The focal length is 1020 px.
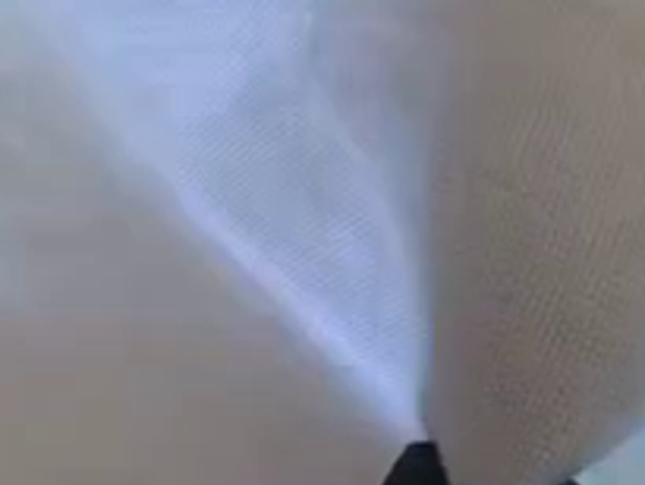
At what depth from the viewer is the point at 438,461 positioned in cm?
9.6

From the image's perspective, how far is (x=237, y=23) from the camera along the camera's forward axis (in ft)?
0.63

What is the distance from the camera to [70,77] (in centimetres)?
21.8

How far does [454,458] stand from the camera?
96 mm

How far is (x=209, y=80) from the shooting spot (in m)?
0.20

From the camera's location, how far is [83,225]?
233 mm

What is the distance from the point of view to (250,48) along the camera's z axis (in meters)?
0.19
